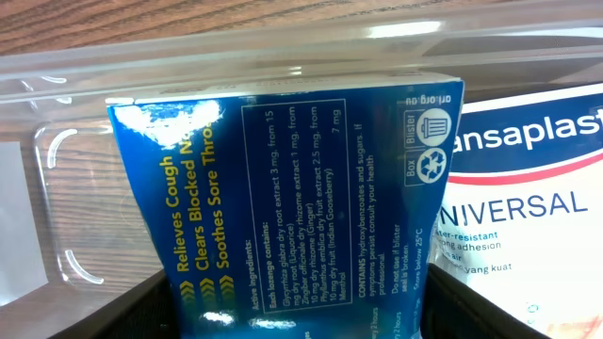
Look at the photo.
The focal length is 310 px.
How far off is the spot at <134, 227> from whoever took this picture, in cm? approximately 19.2 cm
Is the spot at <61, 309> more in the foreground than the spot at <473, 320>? no
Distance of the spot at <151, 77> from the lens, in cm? approximately 17.5 cm
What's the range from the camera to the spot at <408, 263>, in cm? approximately 7.5 cm
